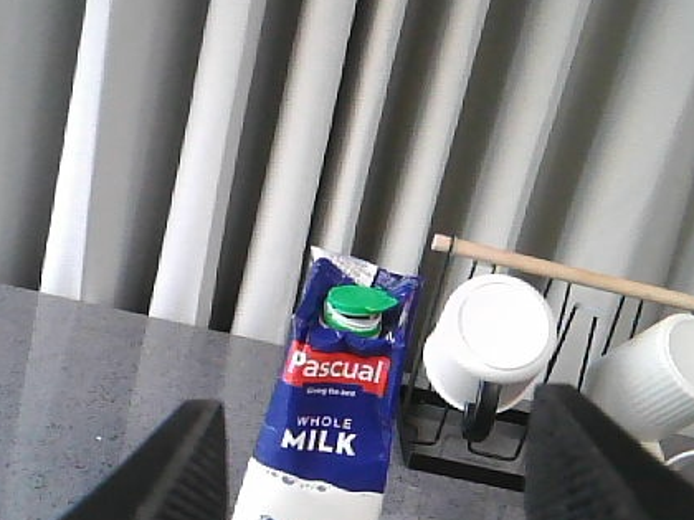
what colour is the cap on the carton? green
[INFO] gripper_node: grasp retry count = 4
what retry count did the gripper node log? 4 retries
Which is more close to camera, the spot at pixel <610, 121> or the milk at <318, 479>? the milk at <318, 479>
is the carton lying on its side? No, it's standing upright.
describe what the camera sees A blue and white Pascual whole milk carton stands on a grey speckled surface next to a black wire rack holding white mugs, with a pale curtain behind and two blurry dark gripper fingers in front.
